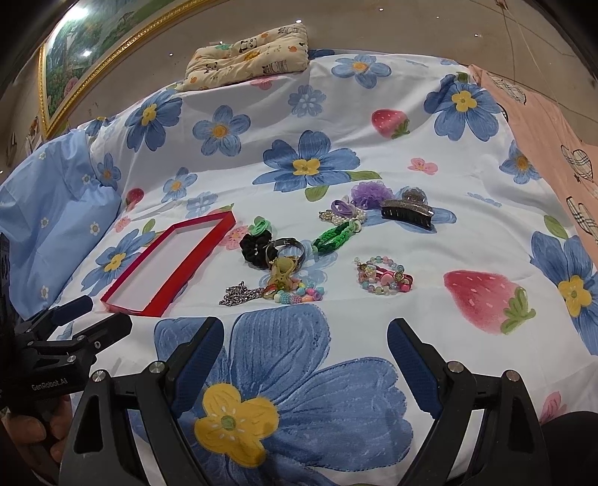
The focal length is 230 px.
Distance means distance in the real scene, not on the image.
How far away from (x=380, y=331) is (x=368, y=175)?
16.39 inches

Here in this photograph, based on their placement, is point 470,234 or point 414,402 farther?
point 470,234

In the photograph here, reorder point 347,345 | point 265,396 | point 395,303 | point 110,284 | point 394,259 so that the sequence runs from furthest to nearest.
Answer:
point 110,284 > point 394,259 > point 395,303 > point 347,345 > point 265,396

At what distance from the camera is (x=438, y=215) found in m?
0.342

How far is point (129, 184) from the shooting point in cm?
67.8

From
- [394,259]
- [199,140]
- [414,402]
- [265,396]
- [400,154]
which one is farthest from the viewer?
[199,140]

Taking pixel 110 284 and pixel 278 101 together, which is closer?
pixel 110 284

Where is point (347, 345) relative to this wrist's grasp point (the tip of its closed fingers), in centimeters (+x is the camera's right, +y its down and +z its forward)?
(3.8, 4.3, 6.4)

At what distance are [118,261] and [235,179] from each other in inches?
16.47

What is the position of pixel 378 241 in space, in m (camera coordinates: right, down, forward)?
(0.106, -0.022, 0.316)

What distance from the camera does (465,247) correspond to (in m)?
0.267

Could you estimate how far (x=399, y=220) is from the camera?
1.163 feet

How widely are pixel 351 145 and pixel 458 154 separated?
0.308m

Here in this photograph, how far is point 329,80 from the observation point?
0.535 meters

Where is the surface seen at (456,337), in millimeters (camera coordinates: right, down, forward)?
(144, 76, 173)

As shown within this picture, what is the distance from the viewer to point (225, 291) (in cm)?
30.7

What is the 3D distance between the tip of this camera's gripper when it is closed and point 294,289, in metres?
0.156

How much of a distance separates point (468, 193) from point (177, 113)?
0.848 m

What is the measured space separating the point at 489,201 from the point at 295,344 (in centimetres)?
50.0

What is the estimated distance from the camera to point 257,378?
0.182m

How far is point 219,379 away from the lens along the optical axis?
0.186 m

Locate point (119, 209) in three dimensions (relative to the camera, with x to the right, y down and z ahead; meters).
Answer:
(-0.751, -0.194, 0.704)

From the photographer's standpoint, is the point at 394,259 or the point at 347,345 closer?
the point at 347,345

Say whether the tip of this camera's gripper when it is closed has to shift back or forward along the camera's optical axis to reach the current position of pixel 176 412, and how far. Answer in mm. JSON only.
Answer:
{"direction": "back", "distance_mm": 72}

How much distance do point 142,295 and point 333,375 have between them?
370 millimetres

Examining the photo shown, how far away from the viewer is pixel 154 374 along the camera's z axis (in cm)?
6.2

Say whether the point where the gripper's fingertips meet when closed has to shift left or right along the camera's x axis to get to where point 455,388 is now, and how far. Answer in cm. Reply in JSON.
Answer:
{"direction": "right", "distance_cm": 5.1}
